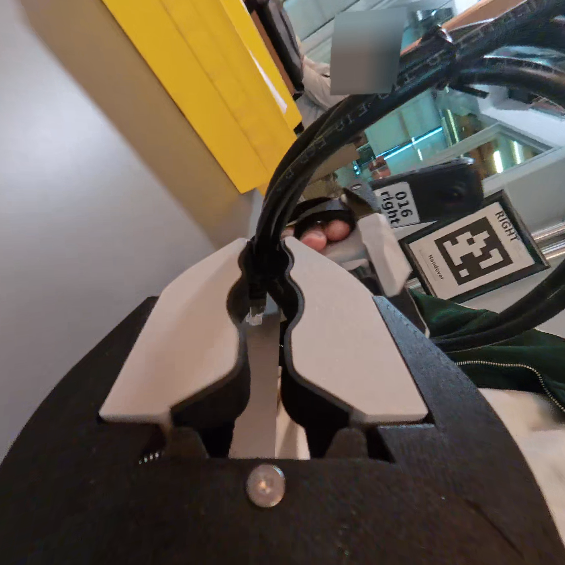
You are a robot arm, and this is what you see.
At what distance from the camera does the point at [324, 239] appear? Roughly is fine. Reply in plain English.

Around 8 inches.

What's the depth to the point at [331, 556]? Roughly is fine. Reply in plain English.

About 2 inches.

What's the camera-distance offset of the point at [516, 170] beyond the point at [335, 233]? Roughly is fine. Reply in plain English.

105 inches more distance.

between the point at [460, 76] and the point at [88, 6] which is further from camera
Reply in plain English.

It's the point at [88, 6].

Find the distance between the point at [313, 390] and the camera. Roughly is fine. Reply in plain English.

It's roughly 3 inches from the lens.

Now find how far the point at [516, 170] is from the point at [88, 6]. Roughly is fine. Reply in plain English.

Straight line: 138 inches.

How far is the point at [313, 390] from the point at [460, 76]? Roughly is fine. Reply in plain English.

The distance is about 3 inches.

